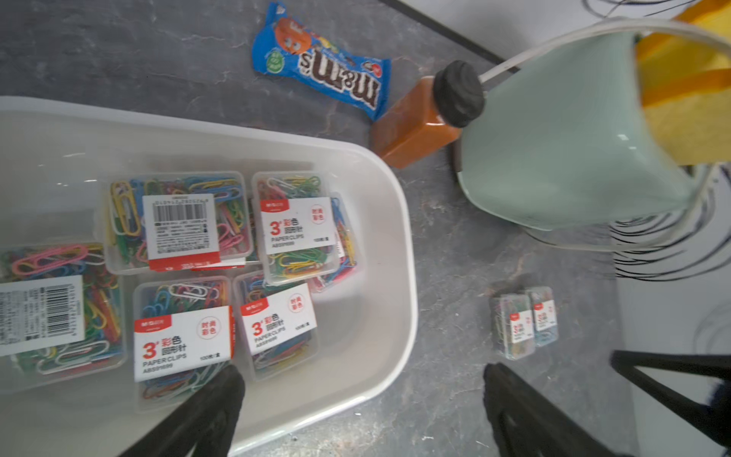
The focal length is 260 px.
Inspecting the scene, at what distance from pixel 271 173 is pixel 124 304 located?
0.109 m

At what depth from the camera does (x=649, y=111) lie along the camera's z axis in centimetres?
19.3

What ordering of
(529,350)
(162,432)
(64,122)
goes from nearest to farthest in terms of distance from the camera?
(162,432) < (64,122) < (529,350)

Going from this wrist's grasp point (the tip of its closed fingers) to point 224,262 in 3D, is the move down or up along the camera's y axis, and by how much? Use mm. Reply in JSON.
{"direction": "up", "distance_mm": 32}

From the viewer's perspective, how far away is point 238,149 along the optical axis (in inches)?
6.14

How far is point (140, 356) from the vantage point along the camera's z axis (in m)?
0.143

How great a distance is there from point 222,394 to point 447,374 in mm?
267

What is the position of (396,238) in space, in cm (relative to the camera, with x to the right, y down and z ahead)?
(2.7, 0.6, 20.5)

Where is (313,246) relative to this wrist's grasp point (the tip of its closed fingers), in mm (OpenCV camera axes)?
(-34, -40, 79)

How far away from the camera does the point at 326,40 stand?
0.238 metres

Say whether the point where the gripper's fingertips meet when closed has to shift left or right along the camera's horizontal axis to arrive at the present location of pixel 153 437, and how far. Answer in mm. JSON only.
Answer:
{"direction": "left", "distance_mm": 51}

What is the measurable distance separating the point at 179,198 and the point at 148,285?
5.6cm

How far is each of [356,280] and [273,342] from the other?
0.089m

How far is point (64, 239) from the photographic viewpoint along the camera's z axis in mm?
142

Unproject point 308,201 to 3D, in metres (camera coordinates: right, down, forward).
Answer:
(-0.038, -0.019, 0.176)

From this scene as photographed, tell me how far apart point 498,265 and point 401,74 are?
0.265m

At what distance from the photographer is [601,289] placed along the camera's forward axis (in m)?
0.492

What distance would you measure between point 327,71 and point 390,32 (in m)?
0.127

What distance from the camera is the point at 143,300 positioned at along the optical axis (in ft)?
0.491

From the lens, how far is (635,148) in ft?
0.645

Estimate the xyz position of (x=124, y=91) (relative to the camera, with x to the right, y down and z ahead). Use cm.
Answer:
(-16.5, -9.1, 17.6)

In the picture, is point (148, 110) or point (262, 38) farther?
point (262, 38)

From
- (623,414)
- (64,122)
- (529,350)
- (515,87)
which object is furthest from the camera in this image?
(623,414)

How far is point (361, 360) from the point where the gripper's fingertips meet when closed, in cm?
11.1

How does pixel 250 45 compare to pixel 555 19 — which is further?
pixel 555 19

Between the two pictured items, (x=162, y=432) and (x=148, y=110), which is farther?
(x=148, y=110)

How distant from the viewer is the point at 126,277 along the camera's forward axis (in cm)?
15.0
